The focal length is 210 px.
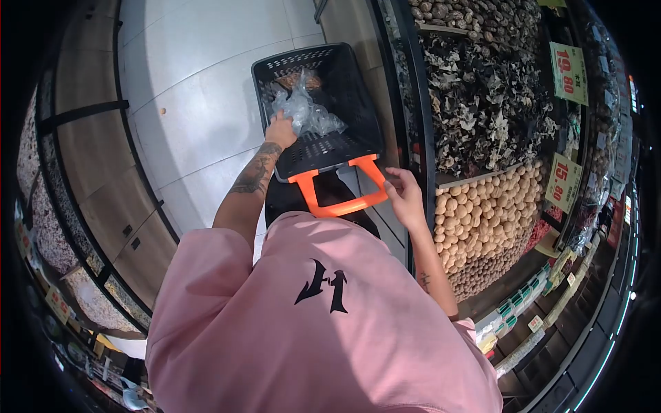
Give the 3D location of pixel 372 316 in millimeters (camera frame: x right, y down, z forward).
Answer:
(38, 118, 194)

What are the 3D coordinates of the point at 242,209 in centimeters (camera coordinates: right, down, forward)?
(-15.5, 1.1, 32.6)

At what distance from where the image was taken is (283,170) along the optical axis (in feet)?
2.42

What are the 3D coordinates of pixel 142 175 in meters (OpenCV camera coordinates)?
(-1.465, -0.209, 1.081)

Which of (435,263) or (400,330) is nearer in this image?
(400,330)

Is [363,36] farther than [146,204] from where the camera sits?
No

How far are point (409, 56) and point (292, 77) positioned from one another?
747mm

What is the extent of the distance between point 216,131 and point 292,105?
0.71 m

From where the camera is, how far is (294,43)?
0.98m

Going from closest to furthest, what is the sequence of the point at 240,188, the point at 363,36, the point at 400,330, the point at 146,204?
the point at 400,330, the point at 240,188, the point at 363,36, the point at 146,204

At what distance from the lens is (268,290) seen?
184 mm

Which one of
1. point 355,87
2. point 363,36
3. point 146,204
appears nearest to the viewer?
point 363,36

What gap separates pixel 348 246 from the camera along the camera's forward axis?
33.8 centimetres

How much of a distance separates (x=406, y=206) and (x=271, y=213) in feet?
1.22

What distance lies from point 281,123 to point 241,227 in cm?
34.4

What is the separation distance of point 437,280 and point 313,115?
90.8 cm

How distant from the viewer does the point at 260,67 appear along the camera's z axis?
0.63m

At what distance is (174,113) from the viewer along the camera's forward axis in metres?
0.98

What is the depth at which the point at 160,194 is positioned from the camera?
3.897 feet

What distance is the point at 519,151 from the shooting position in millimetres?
446

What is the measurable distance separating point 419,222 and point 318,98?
0.88 meters

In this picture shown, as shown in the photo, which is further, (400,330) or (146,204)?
(146,204)

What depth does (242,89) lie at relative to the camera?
1.03m
